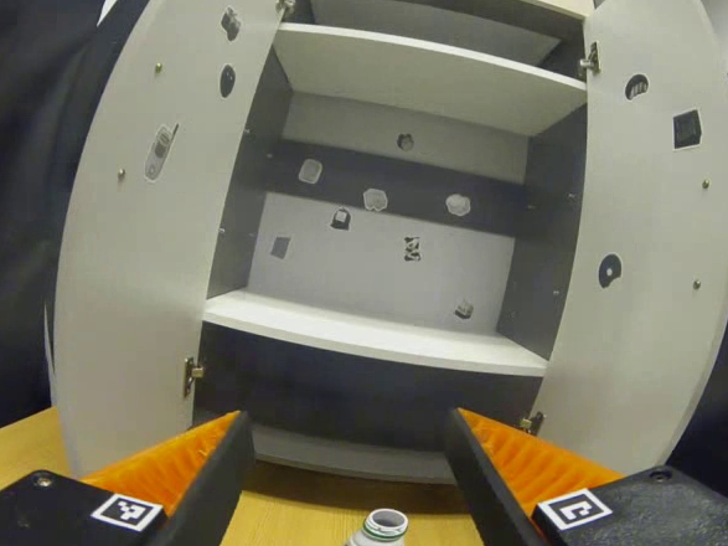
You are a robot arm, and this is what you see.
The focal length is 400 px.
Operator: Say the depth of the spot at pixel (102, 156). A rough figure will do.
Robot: 0.21 metres
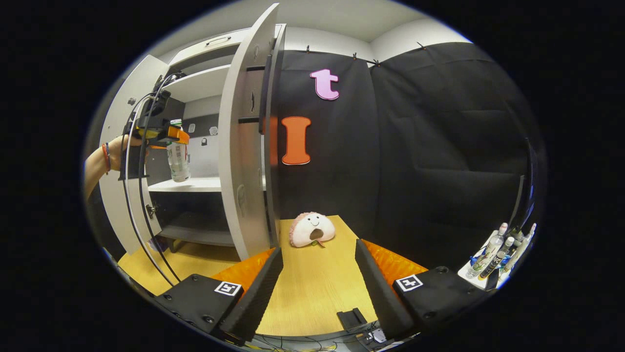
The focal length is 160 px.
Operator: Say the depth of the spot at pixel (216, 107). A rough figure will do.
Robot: 0.57 metres
